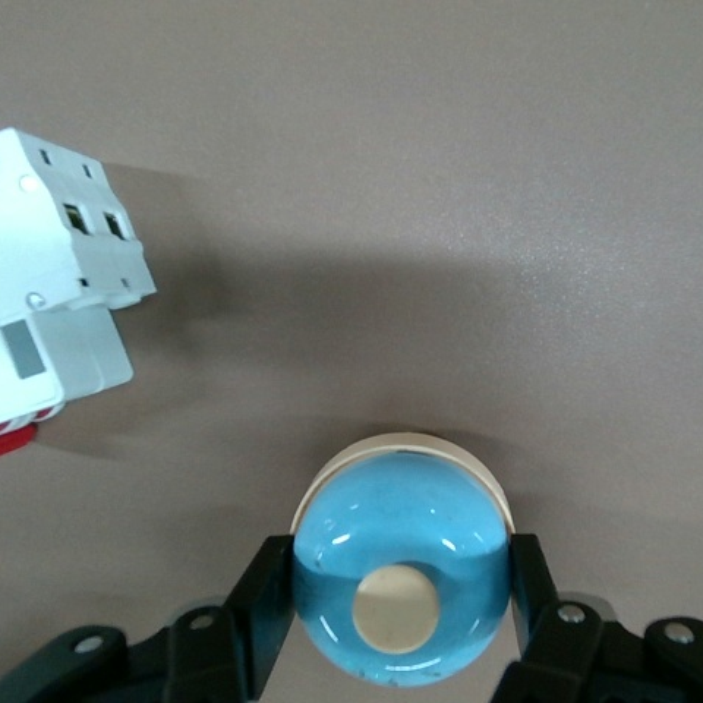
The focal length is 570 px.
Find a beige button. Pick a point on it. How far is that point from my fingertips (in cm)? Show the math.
Where the fingertips would meet: pixel (400, 560), depth ≈ 16.4 cm
Beige button: pixel (397, 607), depth ≈ 12.6 cm
Ahead = object depth - fingertip depth = 12.6 - 16.4 = -3.8 cm
Right of the fingertips ≈ 0.2 cm
Down from the fingertips ≈ -0.3 cm
Total distance = √(ahead² + right² + down²) = √((-3.8)² + 0.2² + (-0.3)²) = 3.8 cm
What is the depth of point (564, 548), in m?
0.184
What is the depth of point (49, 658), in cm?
10.1
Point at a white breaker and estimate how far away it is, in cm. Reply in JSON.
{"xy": [56, 259], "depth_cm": 13.8}
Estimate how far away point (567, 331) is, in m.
0.176
